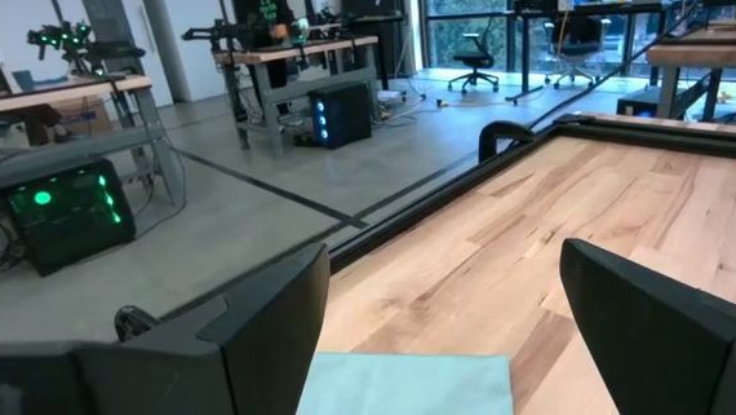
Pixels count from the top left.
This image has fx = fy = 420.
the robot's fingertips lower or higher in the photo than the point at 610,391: Higher.
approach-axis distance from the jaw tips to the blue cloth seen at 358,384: 5.3in.
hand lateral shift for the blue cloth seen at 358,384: Left 1.7in.
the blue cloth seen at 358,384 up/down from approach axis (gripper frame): Down 7.0in.
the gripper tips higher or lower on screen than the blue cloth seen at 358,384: Higher.
